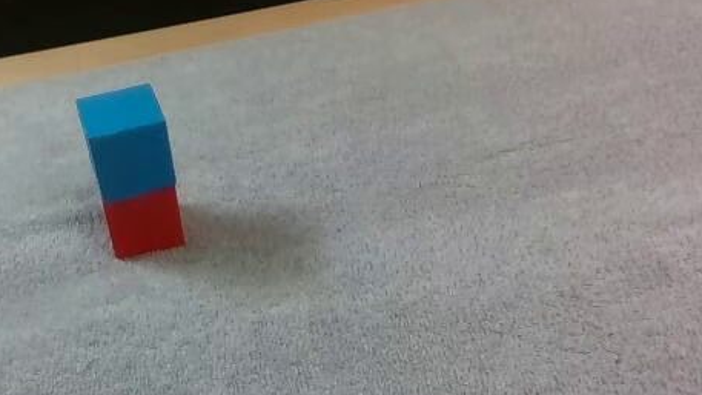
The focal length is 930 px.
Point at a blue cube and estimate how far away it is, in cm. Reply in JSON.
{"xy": [125, 128], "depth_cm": 45.6}
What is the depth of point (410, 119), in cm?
57.1
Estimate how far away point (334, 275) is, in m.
0.475
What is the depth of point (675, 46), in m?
0.592
